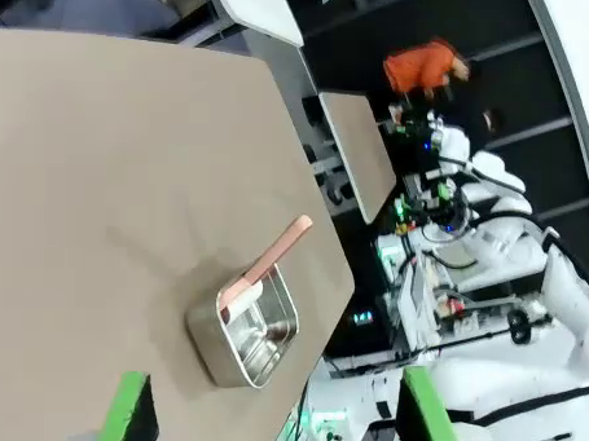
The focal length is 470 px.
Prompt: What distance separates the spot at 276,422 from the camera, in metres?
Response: 0.625 m

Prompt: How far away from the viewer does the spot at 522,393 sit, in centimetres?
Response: 81.9 cm

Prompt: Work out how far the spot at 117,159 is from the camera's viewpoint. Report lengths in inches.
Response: 19.8 in

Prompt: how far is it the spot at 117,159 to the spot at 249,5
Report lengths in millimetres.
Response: 882 mm

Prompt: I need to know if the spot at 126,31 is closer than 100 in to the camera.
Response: Yes

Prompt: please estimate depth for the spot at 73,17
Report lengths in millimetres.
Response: 1775 mm

